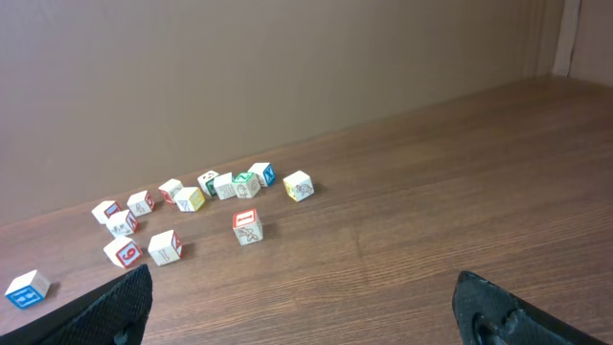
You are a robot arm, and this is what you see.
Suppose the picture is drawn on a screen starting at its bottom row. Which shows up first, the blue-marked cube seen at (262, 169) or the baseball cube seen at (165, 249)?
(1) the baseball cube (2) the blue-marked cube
(1)

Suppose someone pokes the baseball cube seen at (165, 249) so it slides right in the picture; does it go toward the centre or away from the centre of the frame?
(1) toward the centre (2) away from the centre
(1)

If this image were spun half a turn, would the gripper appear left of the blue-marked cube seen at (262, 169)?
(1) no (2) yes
(2)

